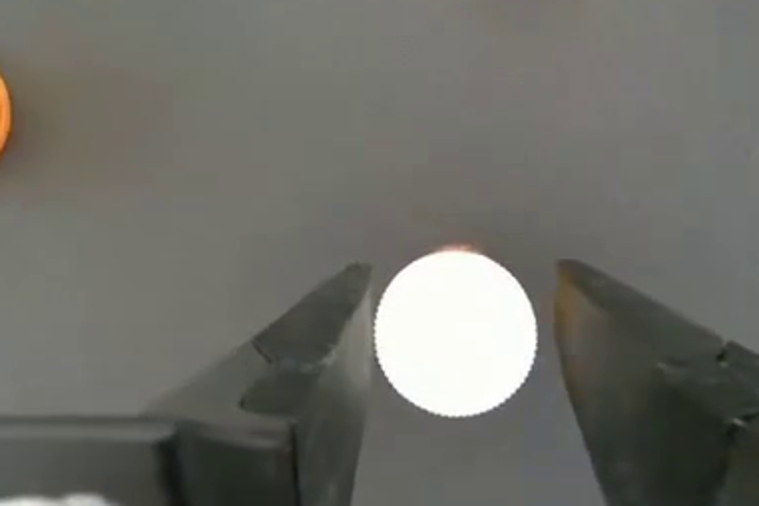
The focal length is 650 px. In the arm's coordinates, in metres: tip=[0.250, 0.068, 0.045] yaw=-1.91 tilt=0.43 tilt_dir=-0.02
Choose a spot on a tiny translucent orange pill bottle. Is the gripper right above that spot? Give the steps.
Tiny translucent orange pill bottle: pixel (455, 333)
Going straight down, the gripper lands at: (462, 281)
Gap right in the image ≈ -0.001 m
Gap up in the image ≈ -0.009 m
Image right, in the arm's axes = (cos(yaw), sin(yaw)) = (cos(-1.91), sin(-1.91)) = (-0.333, -0.943)
Image up, in the arm's axes = (-sin(yaw), cos(yaw)) = (0.943, -0.333)
Move = gap right × image right + gap up × image up = -0.001 × (-0.333, -0.943) + (-0.009) × (0.943, -0.333) = (-0.008, 0.004) m
Target = tip + move = (0.250, 0.068) + (-0.008, 0.004) = (0.242, 0.072) m
Distance to move = √((-0.008)² + 0.004²) = 0.009 m
Lined up (within 0.02 m)? 0.009 < 0.02, so yes
